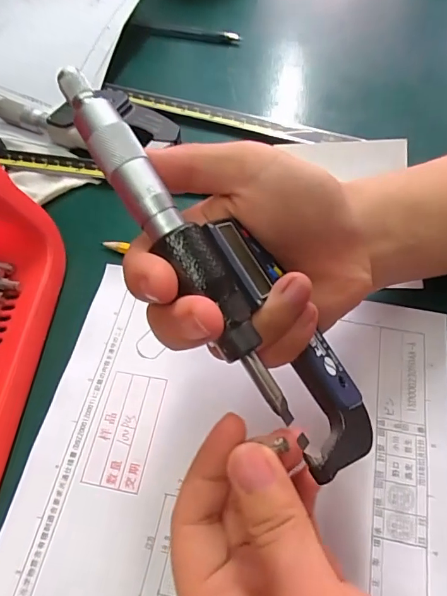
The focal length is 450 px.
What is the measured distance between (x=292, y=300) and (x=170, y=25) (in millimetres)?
356

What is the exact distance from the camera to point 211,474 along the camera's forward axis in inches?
6.38

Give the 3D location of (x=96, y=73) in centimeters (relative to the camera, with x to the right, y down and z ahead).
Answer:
(-10.3, -18.3, 36.3)

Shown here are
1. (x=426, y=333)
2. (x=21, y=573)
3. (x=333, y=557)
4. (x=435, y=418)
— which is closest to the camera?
(x=333, y=557)

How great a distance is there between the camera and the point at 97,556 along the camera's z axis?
212 mm

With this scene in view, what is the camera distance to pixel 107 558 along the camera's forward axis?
0.693ft

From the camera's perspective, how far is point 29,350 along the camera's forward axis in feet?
0.833

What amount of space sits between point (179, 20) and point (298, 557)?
439 mm

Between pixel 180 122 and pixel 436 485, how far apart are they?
0.301m

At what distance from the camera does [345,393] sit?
0.619ft

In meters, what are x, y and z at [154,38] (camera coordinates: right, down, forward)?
(-0.064, -0.240, 0.414)

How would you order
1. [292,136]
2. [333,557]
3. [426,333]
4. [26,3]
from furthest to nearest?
[26,3], [292,136], [426,333], [333,557]

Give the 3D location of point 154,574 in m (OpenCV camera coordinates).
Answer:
(-0.032, 0.128, 0.206)

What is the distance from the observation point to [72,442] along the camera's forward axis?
0.777 feet

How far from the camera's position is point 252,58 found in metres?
0.394

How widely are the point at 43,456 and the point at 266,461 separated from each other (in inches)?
5.44

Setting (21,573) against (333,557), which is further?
(21,573)

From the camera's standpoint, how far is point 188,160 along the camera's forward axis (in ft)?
0.593

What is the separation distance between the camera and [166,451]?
0.763 ft

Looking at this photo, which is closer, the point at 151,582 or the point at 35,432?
the point at 151,582

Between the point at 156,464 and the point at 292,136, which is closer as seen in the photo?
the point at 156,464

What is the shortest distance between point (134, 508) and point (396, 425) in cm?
13.9

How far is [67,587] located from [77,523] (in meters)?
0.027
